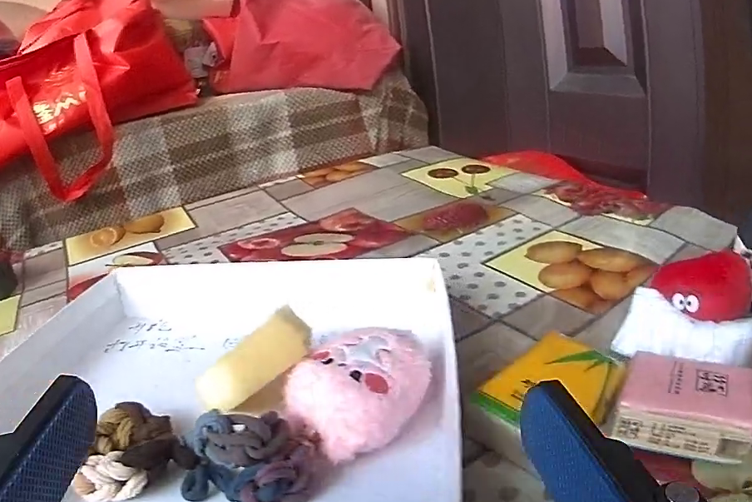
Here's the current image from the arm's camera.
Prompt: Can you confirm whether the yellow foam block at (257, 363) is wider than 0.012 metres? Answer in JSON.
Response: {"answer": true}

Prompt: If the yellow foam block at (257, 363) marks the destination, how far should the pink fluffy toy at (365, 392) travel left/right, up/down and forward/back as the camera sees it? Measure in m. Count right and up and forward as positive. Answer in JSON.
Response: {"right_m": -0.048, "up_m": 0.009, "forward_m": 0.018}

